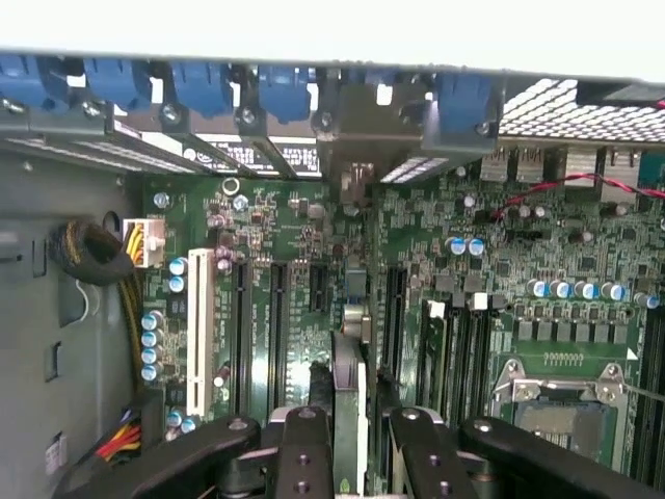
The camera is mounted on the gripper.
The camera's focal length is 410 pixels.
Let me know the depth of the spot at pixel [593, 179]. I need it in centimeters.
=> About 19.0cm.
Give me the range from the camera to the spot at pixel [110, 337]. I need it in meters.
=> About 0.202m.
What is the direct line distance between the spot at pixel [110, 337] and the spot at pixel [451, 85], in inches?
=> About 7.6in.
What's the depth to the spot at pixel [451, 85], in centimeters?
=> About 9.2cm.
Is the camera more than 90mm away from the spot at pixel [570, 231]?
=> Yes.
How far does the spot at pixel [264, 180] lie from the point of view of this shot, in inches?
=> About 8.4in.
